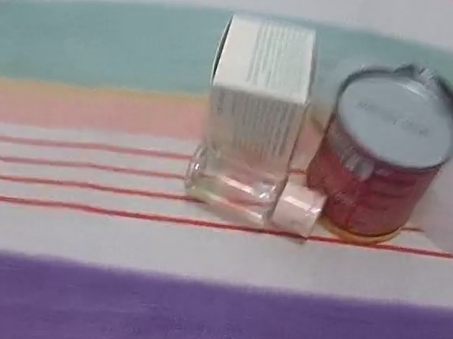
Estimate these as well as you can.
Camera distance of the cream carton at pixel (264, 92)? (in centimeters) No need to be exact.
20 cm
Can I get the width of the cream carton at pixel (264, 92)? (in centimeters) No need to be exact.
4 cm
